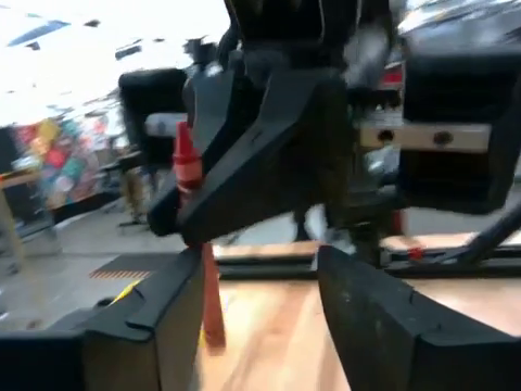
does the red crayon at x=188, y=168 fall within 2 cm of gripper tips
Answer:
No.
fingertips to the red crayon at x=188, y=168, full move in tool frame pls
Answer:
Left by 2.5 cm, up by 2.4 cm and forward by 1.9 cm.
